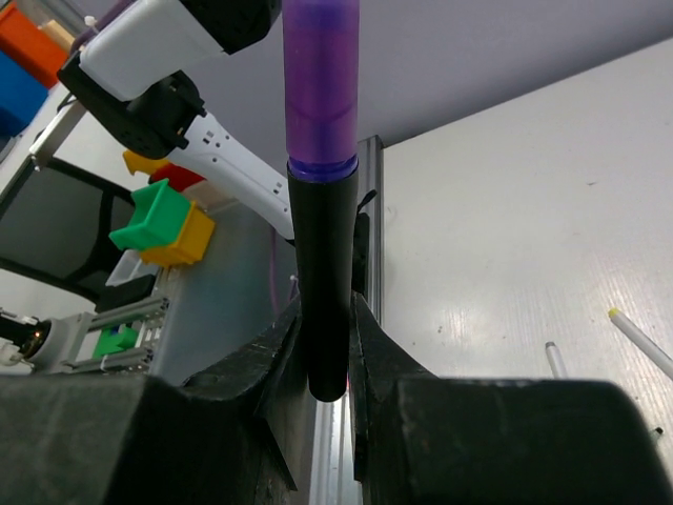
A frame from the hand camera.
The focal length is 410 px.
Depth reading at the black pen at [321, 284]? That's 10.8 centimeters.
does the spot at [530, 59] sit closer to the lens than the purple pen cap at [319, 84] does
(yes/no) no
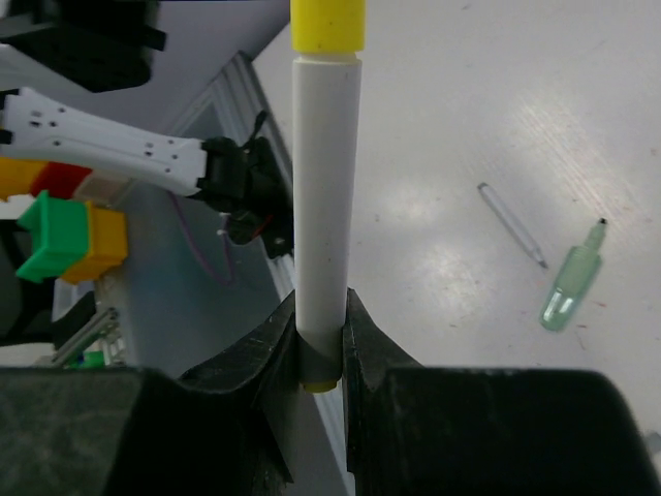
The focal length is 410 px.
Depth reading at the yellow cap at [327, 25]? That's 7.3 centimeters.
does the spot at [306, 261] sit closer to the lens than the grey-white pen at [511, 224] does
(yes/no) yes
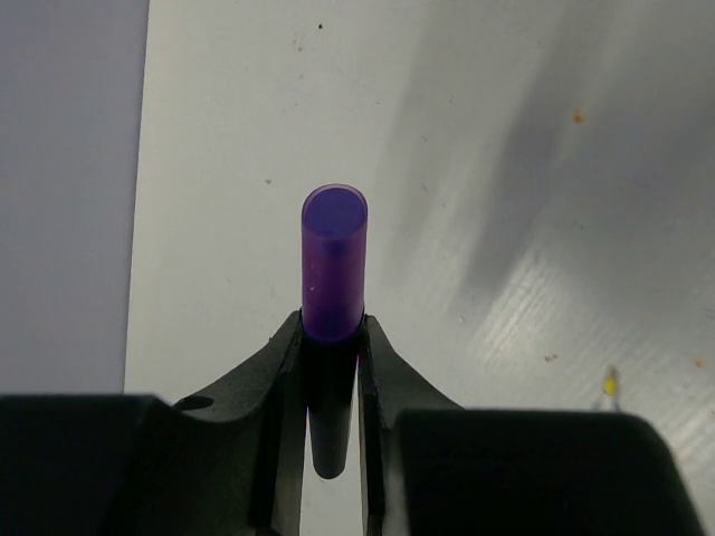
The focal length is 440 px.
Depth reading at the yellow cap at [610, 383]? That's 19.3 centimeters.
does the black pen at [325, 413] sit closer to the lens than the purple cap at [334, 262] does
(yes/no) no
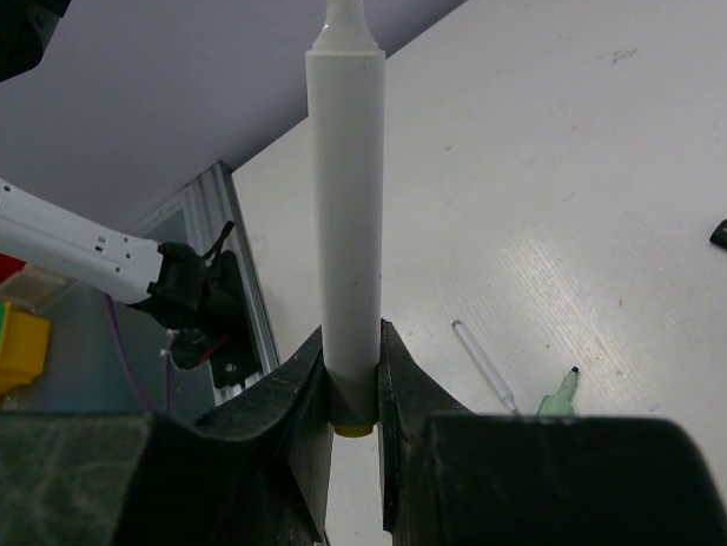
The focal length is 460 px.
Depth reading at the spot at [364, 236]? That's 9.1 centimeters.
does the white pen at [347, 195] sit closer to the lens than the spot at [396, 212] does
(yes/no) yes
